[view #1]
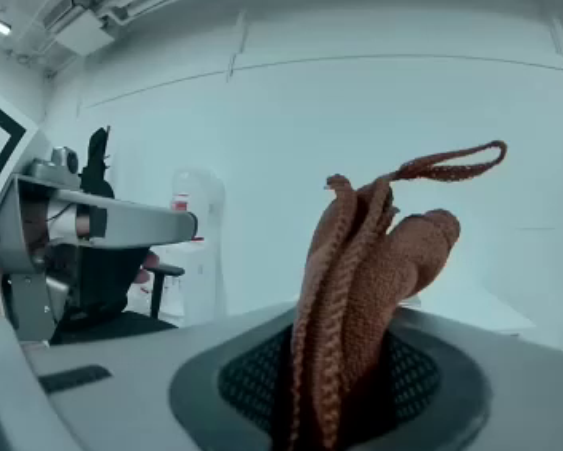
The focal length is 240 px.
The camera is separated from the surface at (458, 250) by 4 ft.
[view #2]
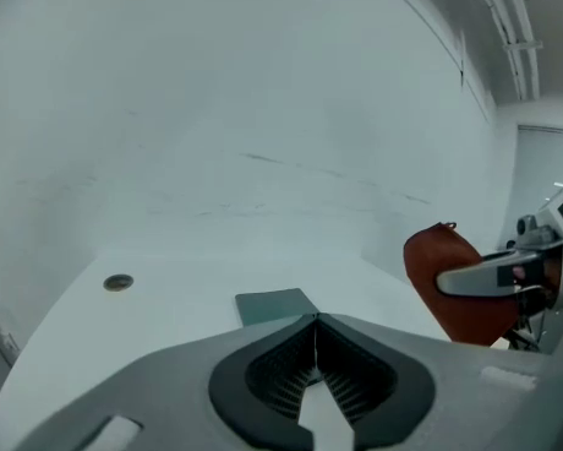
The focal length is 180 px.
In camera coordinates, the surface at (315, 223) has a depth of 2 ft.
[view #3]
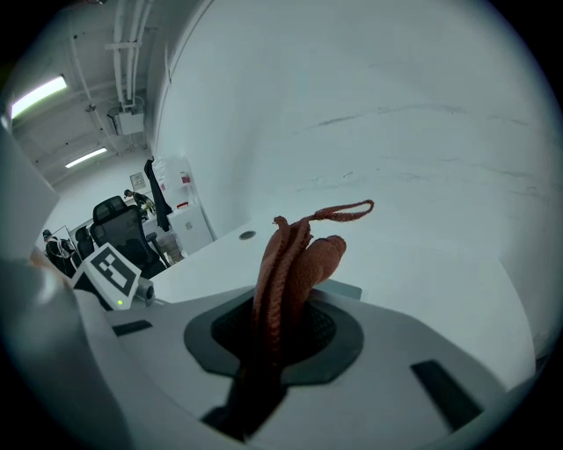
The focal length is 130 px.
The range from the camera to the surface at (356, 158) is 1 ft.
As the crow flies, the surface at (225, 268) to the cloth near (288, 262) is 1 ft.
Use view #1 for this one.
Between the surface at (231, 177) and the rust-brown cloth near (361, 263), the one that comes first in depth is the rust-brown cloth near (361, 263).
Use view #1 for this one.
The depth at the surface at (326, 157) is 5 ft.
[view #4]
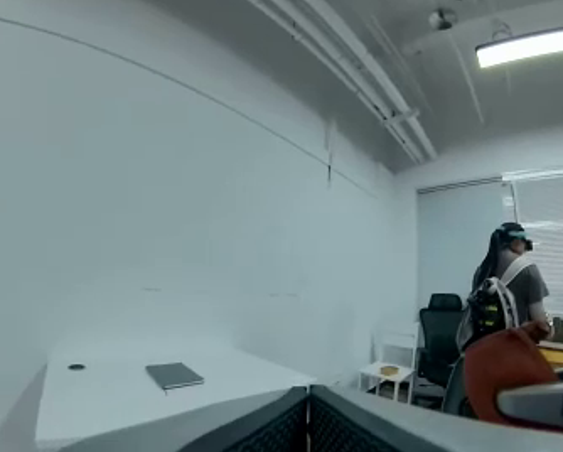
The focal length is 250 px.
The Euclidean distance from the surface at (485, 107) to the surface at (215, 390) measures 13 ft.
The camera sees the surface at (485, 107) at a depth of 8 ft.
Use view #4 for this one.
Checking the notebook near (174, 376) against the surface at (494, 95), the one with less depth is the notebook near (174, 376).
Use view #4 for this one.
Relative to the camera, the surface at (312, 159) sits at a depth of 7 ft.
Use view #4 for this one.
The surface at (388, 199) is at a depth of 10 ft.
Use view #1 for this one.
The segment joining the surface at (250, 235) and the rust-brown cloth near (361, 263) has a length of 5 ft.
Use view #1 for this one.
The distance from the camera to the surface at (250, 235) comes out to 5 ft.
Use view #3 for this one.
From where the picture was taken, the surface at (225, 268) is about 1 ft away.
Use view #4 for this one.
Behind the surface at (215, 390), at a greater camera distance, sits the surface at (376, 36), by 4 ft.
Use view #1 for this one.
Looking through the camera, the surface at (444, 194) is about 4 ft away.
